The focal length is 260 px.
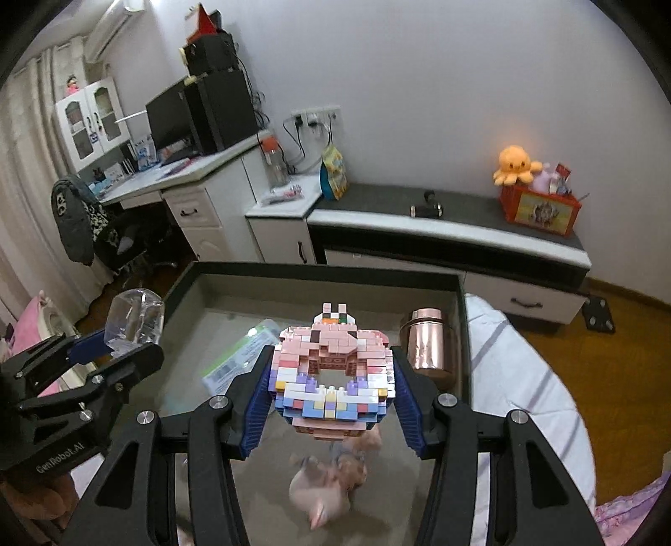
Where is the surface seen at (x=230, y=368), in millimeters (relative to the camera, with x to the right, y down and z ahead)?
(-80, 64, 189)

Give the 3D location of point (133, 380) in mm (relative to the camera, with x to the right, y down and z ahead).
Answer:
(-108, 51, 104)

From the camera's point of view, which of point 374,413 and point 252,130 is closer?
point 374,413

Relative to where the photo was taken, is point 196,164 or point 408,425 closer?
point 408,425

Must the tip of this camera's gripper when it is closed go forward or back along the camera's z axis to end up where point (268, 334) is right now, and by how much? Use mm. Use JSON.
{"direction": "forward", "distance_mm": 77}

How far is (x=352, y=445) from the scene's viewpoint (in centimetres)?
13.1

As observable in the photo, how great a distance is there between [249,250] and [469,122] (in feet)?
3.732

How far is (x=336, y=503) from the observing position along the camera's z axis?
10.7 cm

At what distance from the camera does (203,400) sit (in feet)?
0.667

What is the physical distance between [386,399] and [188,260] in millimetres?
1920

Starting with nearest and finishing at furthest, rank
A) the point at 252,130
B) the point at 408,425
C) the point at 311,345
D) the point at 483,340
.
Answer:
the point at 408,425
the point at 311,345
the point at 483,340
the point at 252,130

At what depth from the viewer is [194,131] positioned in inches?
34.08

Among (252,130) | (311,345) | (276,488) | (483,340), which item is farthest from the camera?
(252,130)

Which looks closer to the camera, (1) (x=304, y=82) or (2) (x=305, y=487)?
(2) (x=305, y=487)

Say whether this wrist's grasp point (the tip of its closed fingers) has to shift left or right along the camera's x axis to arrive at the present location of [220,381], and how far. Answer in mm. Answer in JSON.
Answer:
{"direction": "left", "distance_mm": 88}

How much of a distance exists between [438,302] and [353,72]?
42.52 inches

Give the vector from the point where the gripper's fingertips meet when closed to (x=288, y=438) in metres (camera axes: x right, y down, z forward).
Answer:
(-0.033, 0.080, 0.045)

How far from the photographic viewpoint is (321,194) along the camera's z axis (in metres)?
1.097

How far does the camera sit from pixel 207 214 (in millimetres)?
942

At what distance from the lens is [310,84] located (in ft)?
2.922

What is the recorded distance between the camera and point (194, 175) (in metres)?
0.811

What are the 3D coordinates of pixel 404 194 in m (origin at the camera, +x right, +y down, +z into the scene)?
(0.324, -0.407, 1.046)

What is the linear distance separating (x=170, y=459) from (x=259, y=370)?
5.0 cm

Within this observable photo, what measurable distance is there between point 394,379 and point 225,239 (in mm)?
1064

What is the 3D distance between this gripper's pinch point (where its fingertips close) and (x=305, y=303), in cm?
13.2

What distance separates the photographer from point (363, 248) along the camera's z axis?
100.3 centimetres

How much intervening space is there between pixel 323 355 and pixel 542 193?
104.3 centimetres
